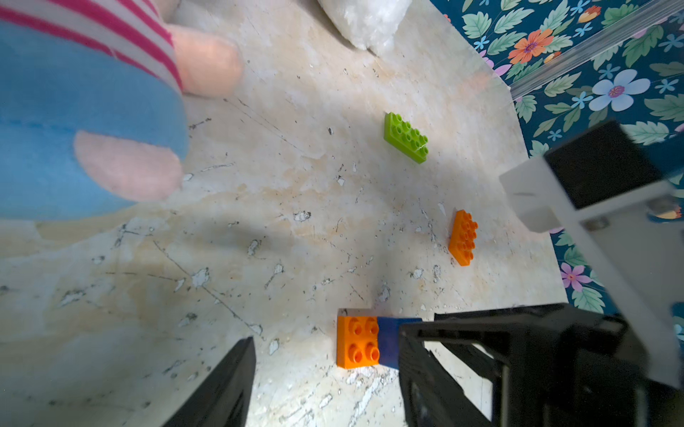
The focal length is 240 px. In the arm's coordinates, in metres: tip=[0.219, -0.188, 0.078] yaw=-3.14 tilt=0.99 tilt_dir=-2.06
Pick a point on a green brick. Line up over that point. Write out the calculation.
Green brick: at (406, 137)
Spot straight below the gripper: (266, 336)
Offset right in the picture ≈ 0.137 m
Offset up in the picture ≈ 0.184 m
Picture right, in the arm's axes = (cos(yaw), sin(yaw)) = (cos(-3.14), sin(-3.14)) = (-1.000, -0.002)
Picture up, in the arm's axes = (-sin(yaw), cos(yaw)) = (0.002, -1.000)
Move = offset right · picture right + offset up · picture up = 0.137 · (-1.000, -0.002) + 0.184 · (0.002, -1.000) = (-0.137, -0.184) m
New position = tip + move = (0.219, -0.188) + (-0.137, -0.184) = (0.082, -0.372) m
Distance to move = √((-0.137)² + (-0.184)²) = 0.229 m
Already lined up (within 0.02 m)? 0.229 ≥ 0.02, so no
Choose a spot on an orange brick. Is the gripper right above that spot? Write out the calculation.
Orange brick: at (462, 236)
Spot straight below the gripper: (266, 336)
Offset right in the picture ≈ 0.237 m
Offset up in the picture ≈ 0.095 m
Picture right, in the arm's axes = (cos(yaw), sin(yaw)) = (cos(-3.14), sin(-3.14)) = (-1.000, -0.002)
Picture up, in the arm's axes = (-sin(yaw), cos(yaw)) = (0.002, -1.000)
Move = offset right · picture right + offset up · picture up = 0.237 · (-1.000, -0.002) + 0.095 · (0.002, -1.000) = (-0.237, -0.095) m
New position = tip + move = (0.219, -0.188) + (-0.237, -0.095) = (-0.018, -0.283) m
Distance to move = √((-0.237)² + (-0.095)²) = 0.255 m
Lined up (within 0.02 m)? 0.255 ≥ 0.02, so no
